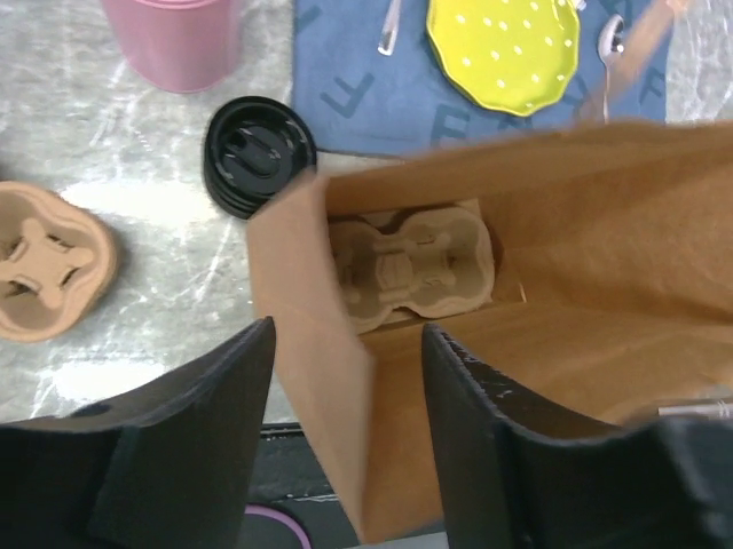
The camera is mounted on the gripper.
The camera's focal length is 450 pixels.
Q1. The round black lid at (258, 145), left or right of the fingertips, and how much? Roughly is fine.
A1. 3 inches to the left

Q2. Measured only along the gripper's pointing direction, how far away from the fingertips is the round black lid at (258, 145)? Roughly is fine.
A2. ~9 inches

